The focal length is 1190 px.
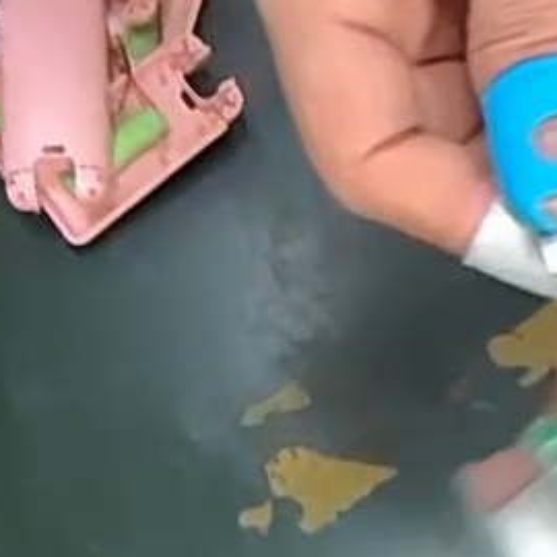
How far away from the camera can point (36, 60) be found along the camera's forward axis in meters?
0.48

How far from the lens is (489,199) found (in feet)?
0.62

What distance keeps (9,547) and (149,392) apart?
0.08 m

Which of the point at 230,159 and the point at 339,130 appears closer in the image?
the point at 339,130

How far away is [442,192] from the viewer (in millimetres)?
189

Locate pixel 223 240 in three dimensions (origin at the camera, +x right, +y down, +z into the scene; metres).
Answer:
(-0.023, -0.017, 0.509)

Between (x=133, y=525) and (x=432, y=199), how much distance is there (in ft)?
1.10

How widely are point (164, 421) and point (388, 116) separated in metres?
0.32

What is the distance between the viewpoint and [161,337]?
0.50 meters

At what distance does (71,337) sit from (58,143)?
8.3 centimetres

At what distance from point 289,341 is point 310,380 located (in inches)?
0.73

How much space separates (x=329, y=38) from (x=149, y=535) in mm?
343

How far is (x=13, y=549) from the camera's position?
1.620 feet

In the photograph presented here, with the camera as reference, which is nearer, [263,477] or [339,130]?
[339,130]

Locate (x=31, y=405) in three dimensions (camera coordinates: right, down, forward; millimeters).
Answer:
(-102, 52, 497)

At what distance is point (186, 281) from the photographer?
507 mm

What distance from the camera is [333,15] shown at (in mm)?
184

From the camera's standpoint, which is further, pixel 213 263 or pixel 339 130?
pixel 213 263

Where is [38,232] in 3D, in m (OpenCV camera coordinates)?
(-0.101, -0.020, 0.502)

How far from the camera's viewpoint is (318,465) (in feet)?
1.62

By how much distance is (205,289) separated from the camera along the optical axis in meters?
0.51
